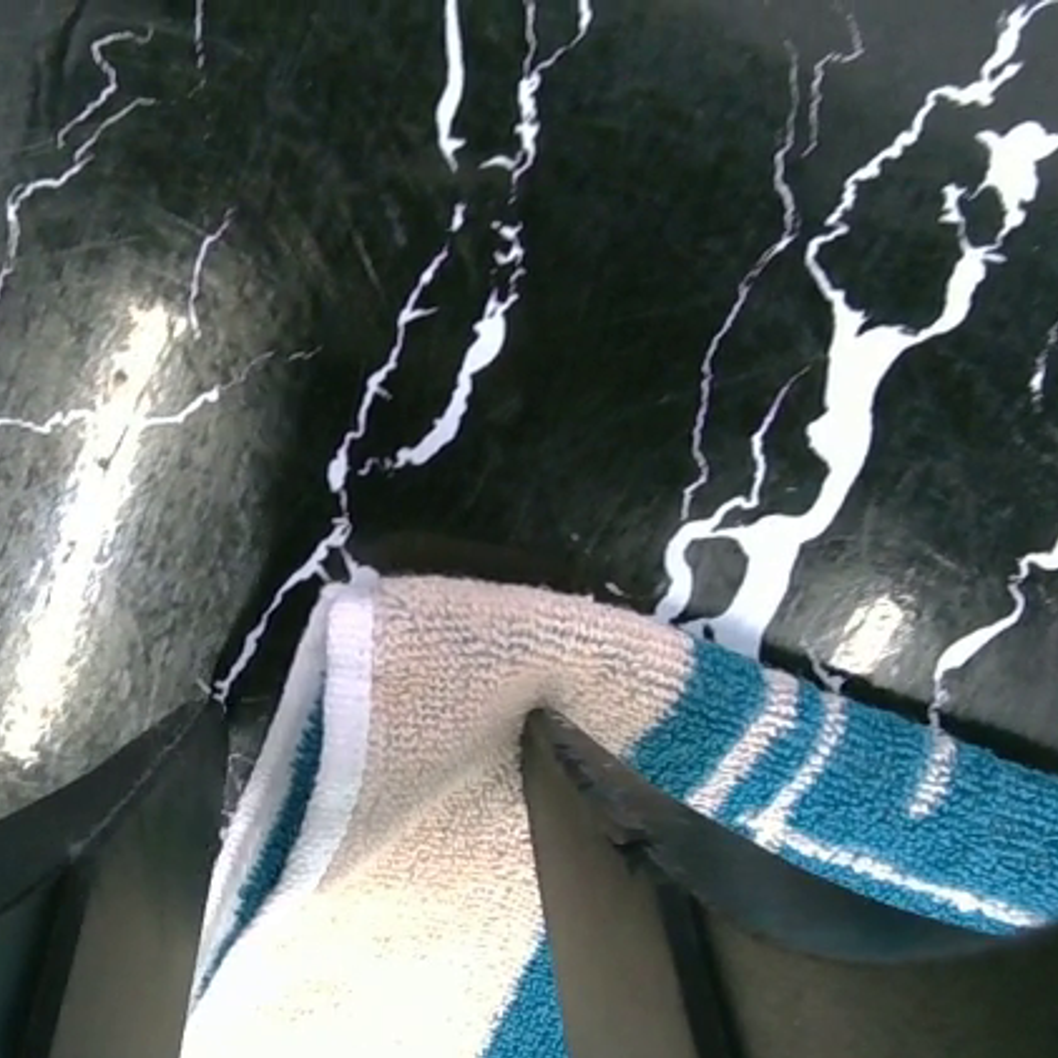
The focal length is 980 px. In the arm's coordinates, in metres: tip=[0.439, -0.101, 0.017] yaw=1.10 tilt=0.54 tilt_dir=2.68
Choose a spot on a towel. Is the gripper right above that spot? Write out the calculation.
Towel: at (373, 1054)
Going straight down, the gripper lands at: (373, 739)
Error right in the image: about 0.001 m
Error up in the image: about -0.061 m
Image right, in the arm's axes = (cos(yaw), sin(yaw)) = (cos(1.10), sin(1.10)) = (0.454, 0.891)
Image up, in the arm's axes = (-sin(yaw), cos(yaw)) = (-0.891, 0.454)
Move = error right * image right + error up * image up = 0.001 * (0.454, 0.891) + (-0.061) * (-0.891, 0.454) = (0.055, -0.027) m
New position = tip + move = (0.439, -0.101) + (0.055, -0.027) = (0.494, -0.128) m
Length of the move = sqrt(0.055^2 + (-0.027)^2) = 0.061 m
Lined up (within 0.02 m)? 0.061 >= 0.02, so no
